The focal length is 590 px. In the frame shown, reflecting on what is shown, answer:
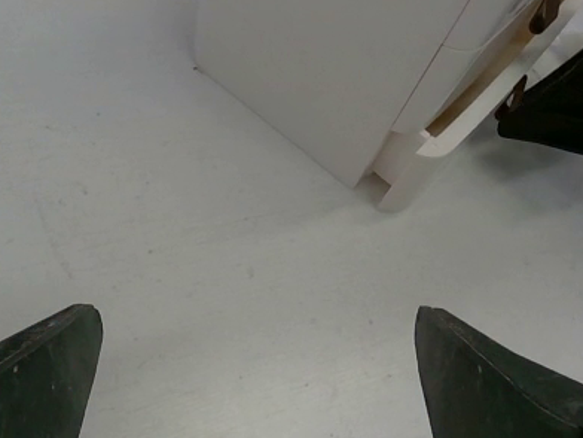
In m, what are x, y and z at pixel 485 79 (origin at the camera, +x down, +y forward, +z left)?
(-0.099, 0.429, -0.139)

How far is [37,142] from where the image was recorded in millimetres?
412

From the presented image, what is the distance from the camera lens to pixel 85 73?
0.450 m

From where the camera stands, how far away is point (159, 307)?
0.374 metres

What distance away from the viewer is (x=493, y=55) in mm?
408

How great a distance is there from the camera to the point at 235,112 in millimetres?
461

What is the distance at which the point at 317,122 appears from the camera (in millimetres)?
422

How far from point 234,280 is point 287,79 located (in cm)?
14.4

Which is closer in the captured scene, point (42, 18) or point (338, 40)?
point (338, 40)

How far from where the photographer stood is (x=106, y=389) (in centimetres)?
34.2

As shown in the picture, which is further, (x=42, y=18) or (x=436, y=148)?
(x=42, y=18)

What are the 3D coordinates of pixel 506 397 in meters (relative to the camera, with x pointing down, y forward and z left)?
(0.028, 0.091, -0.034)

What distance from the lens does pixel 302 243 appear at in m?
0.419

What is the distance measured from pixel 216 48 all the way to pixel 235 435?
0.273 meters

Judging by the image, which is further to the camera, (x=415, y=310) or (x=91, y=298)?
(x=415, y=310)

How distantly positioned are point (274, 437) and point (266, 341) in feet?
0.198

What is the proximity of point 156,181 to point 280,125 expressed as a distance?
0.103 m
